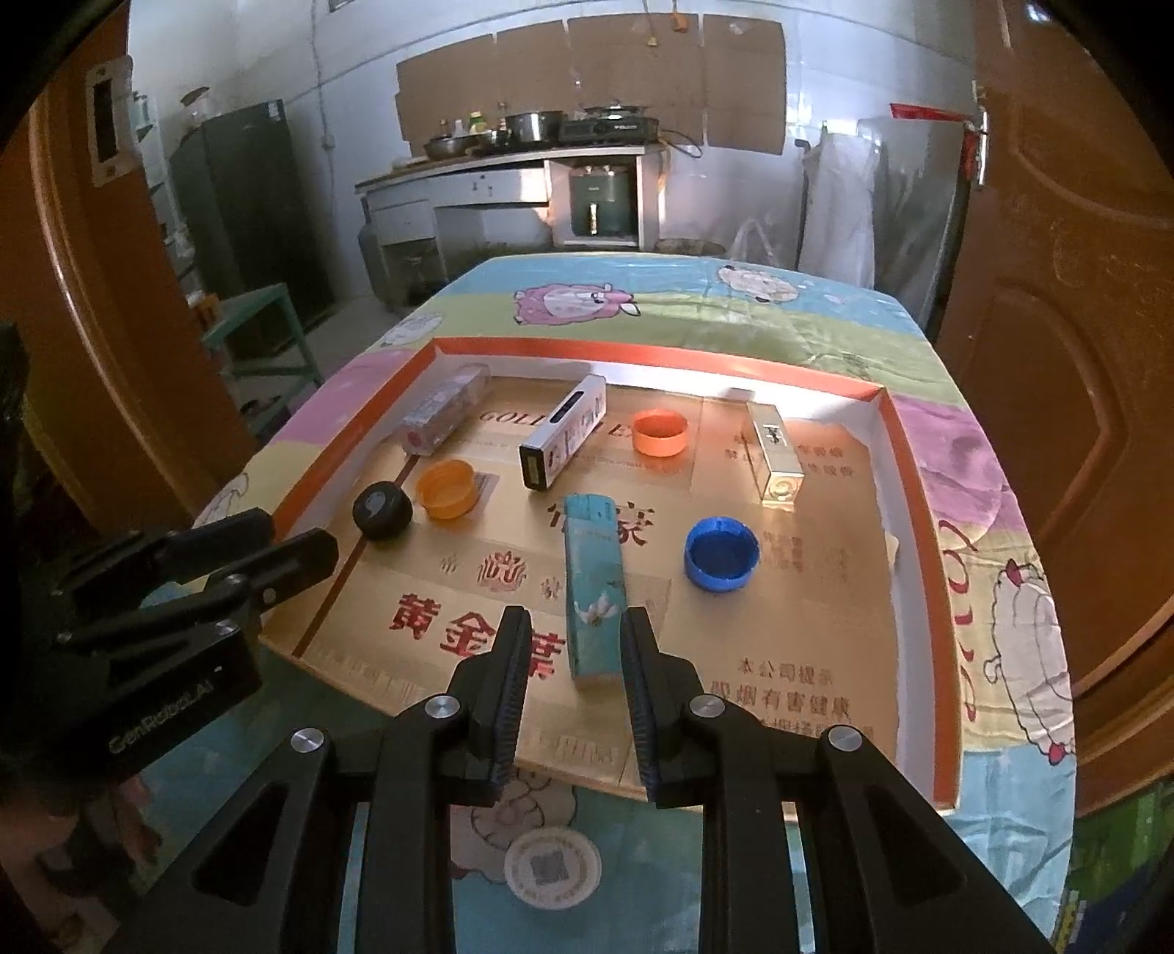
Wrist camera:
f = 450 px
1. With the teal box at x=593, y=588 as the reference, is the shallow orange-rimmed cardboard tray at x=832, y=599 to its left or right in the image?
(1) right (2) left
1
2. From what you can see on screen, is the black round lid up or down from the round QR sticker?
(1) up (2) down
1
3. Does the width of the teal box at x=593, y=588 fall short of 0.05m?
(1) No (2) Yes
2
4. I need the image direction: is the teal box at x=593, y=588 up or down from the white-black box at x=563, y=441 in this shot?
(1) up (2) down
2
5. In this wrist-camera image, is the round QR sticker closer to the camera than the teal box at x=593, y=588 or farther from it?
(1) farther (2) closer
2
